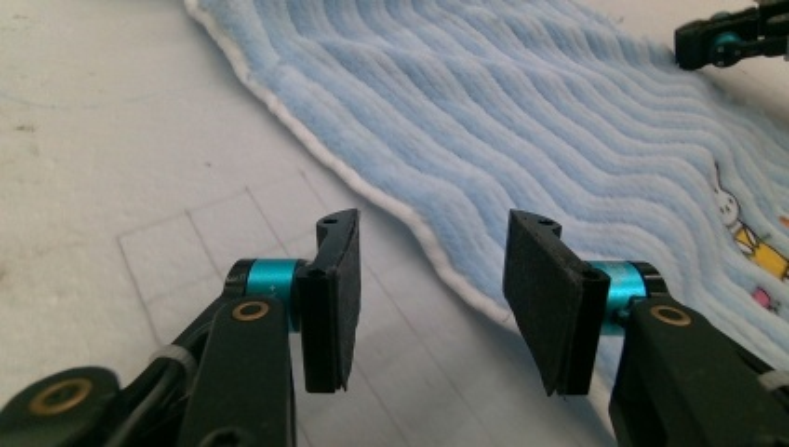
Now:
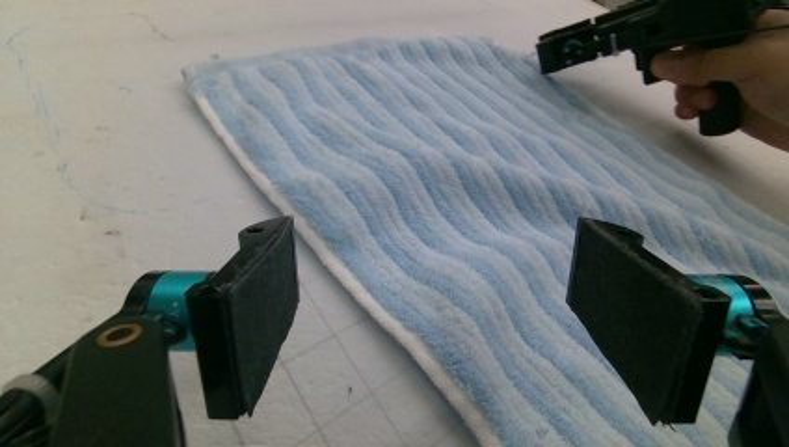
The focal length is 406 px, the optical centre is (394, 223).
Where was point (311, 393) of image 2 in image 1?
hidden
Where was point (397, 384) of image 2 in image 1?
hidden
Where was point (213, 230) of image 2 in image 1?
[148, 130]
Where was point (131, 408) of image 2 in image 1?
on the gripper
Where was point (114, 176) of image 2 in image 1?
[32, 68]
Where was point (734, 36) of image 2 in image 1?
out of view
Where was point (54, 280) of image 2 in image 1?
out of view
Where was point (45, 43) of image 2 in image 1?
out of view
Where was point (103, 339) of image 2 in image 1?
on the gripper
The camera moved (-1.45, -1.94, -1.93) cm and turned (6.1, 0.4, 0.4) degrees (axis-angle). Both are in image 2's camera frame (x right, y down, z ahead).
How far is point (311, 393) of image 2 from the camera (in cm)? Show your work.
Same point in image 1: hidden, so can't triangulate
Estimated depth ≈ 12.8 cm
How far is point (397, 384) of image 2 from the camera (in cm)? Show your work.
Same point in image 1: hidden, so can't triangulate
Estimated depth ≈ 13.6 cm
